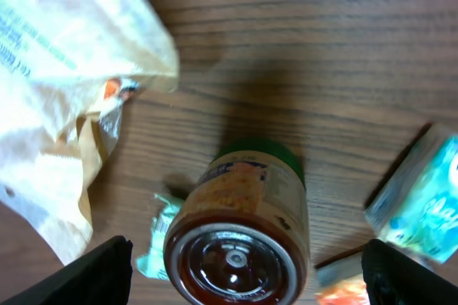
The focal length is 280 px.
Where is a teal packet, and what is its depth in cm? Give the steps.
Pixel: (149, 262)
Edge pixels: (150, 277), (166, 196)
Span in the image = √((166 - 150)² + (277 - 196)²) = 83 px
Actual span ≈ 6.7 cm
Depth = focal length × actual span / span in the image = 280 × 6.7 / 83 = 22.6 cm
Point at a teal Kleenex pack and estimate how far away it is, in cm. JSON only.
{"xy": [445, 190], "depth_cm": 15.0}
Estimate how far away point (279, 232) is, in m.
0.109
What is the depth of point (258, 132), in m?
0.181
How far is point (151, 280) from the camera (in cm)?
25.0
